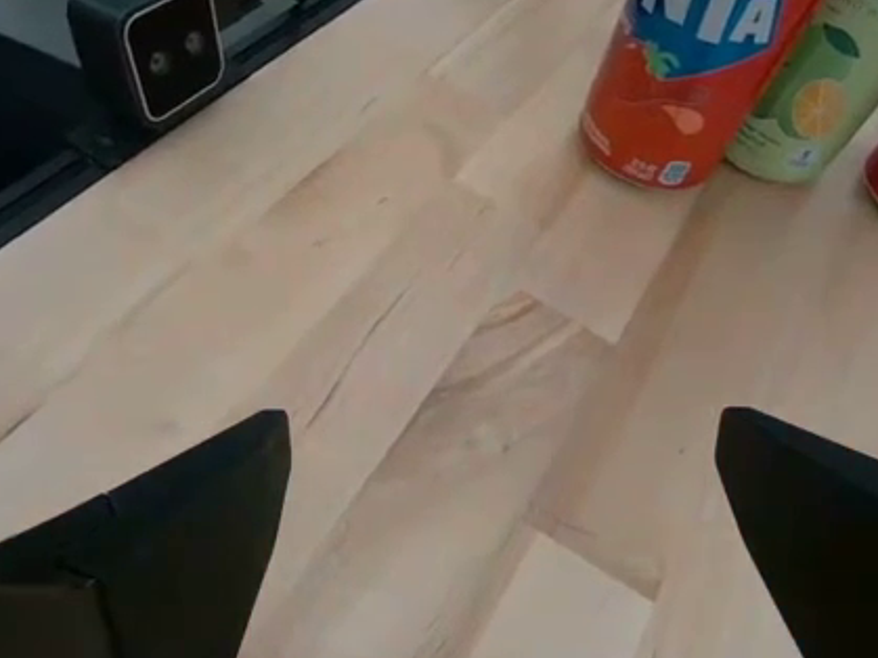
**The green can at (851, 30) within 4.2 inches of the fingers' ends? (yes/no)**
No

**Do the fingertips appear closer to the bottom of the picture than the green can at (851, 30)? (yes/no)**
Yes

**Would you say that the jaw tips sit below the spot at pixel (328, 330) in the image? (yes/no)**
Yes

